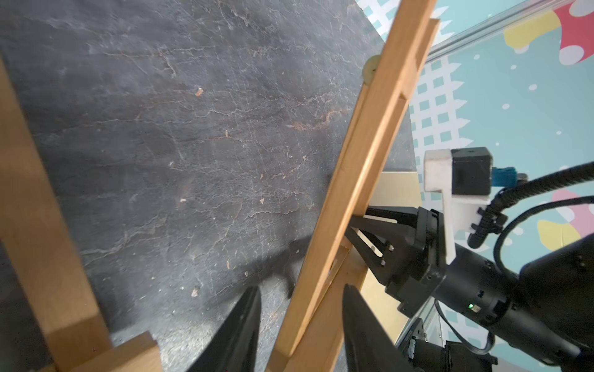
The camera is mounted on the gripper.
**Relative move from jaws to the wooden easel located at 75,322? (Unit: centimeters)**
left by 10.9; down by 1.4; back by 0.2

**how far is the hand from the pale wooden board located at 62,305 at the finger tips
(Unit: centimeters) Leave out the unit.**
11.2

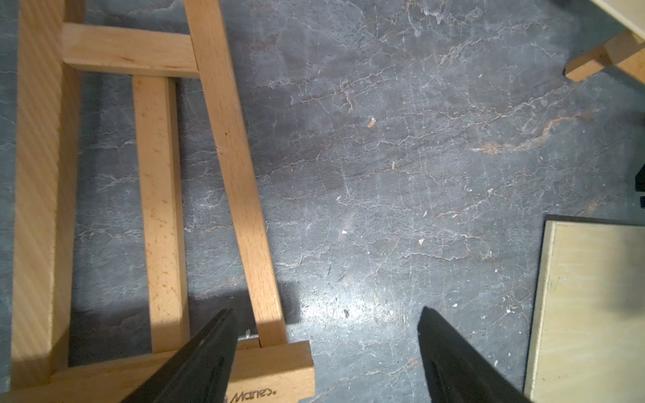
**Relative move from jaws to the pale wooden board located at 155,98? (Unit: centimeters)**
left by 10.4; up by 7.5; forward by 8.6

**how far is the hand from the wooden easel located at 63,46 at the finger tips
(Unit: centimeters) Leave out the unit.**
18.1

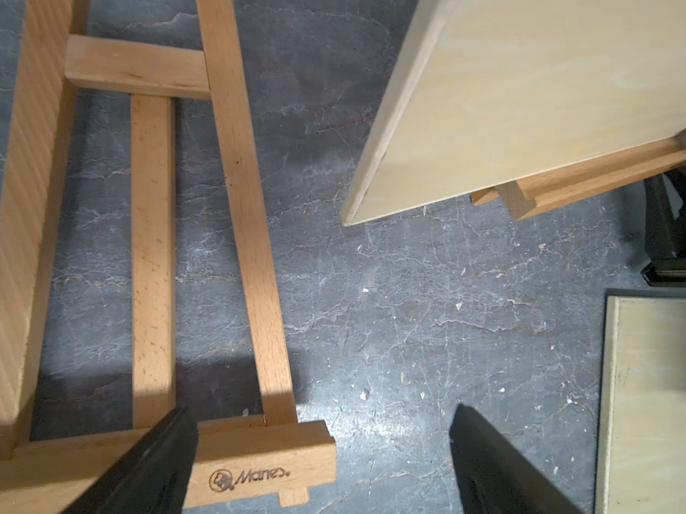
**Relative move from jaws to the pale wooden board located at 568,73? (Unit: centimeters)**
right by 8.9; up by 9.2; forward by 6.3

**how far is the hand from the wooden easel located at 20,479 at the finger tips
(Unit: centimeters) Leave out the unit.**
14.5

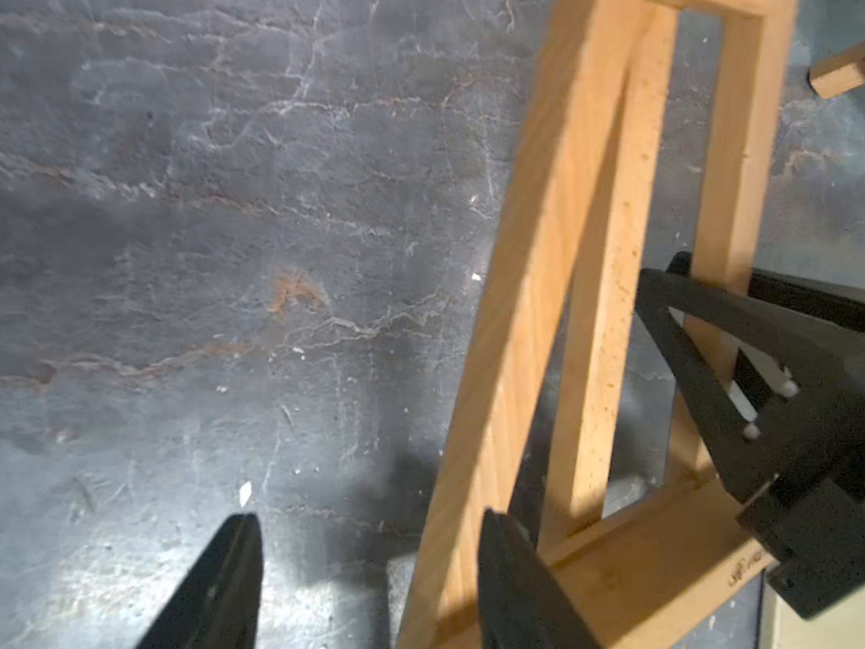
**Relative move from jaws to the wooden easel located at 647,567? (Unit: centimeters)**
right by 9.1; down by 7.4; forward by 4.5

